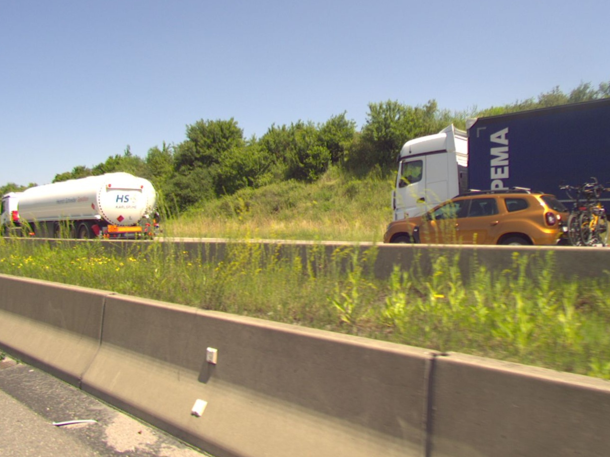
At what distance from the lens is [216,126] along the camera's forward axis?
51163mm

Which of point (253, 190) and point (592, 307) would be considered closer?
point (592, 307)

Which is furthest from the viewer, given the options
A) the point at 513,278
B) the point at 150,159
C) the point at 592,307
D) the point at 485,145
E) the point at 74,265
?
the point at 150,159

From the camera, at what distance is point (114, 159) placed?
71.1 m

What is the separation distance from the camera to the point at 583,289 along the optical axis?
125 inches

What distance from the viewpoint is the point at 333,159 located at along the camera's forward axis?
134ft

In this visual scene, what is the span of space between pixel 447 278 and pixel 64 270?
5.53 meters

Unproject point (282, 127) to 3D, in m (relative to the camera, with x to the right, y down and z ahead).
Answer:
(-2.17, -9.62, 48.20)

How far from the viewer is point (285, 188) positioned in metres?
39.6

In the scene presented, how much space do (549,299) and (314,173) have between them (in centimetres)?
3662

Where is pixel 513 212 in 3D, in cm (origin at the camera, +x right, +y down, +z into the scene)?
(483, -36, 1133)

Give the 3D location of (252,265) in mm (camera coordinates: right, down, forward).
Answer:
(-613, 414, 5825)

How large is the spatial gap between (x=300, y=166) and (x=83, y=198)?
20.6 metres

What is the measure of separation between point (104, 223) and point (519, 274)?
68.8 ft

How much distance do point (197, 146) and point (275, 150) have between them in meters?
10.3

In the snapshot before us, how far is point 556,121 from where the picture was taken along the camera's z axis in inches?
508

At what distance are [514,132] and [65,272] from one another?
11675mm

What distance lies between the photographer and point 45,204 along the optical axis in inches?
1004

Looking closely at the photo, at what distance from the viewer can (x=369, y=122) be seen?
119 feet

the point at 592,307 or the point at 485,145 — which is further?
the point at 485,145

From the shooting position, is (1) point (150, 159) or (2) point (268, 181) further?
(1) point (150, 159)

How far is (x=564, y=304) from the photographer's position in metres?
2.91

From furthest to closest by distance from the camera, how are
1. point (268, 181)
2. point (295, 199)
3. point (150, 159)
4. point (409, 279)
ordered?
point (150, 159), point (268, 181), point (295, 199), point (409, 279)
